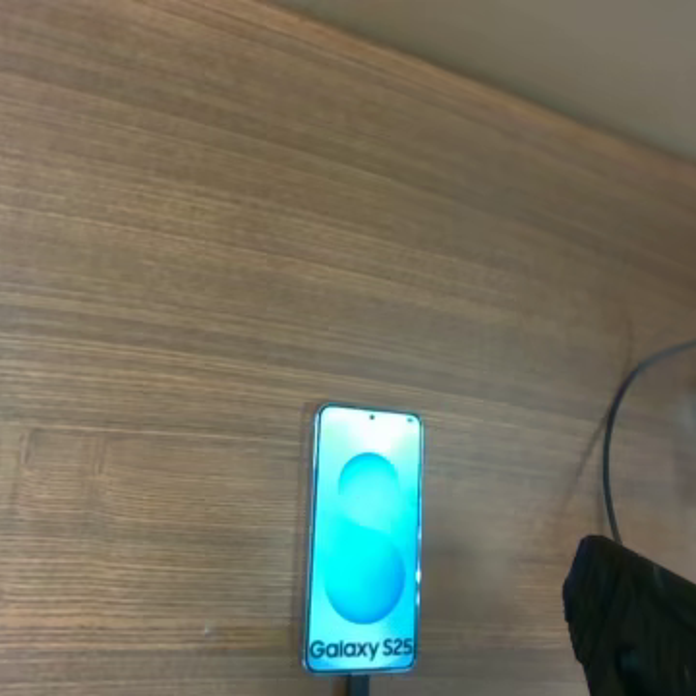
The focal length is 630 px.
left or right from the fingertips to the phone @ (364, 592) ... Right.
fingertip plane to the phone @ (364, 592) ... 18.6 centimeters.
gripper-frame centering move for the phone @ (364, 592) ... Right 5.5 centimeters, down 20.6 centimeters.
